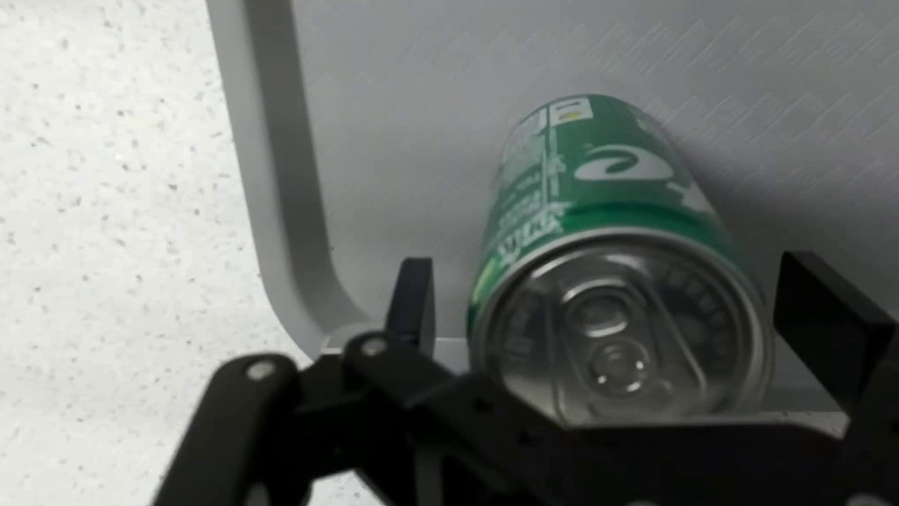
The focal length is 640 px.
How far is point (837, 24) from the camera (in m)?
0.189
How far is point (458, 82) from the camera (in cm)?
20.3
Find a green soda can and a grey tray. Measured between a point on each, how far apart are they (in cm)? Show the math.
Green soda can: pixel (610, 193), depth ≈ 11.9 cm
Grey tray: pixel (444, 6), depth ≈ 19.5 cm
Difference across the image ≈ 6.9 cm
Depth difference = 19.5 − 11.9 = 7.6 cm
Straight-line distance = √(difference across the image² + depth difference²) = √(6.9² + 7.6²) = 10.3 cm
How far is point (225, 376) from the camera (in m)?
0.104
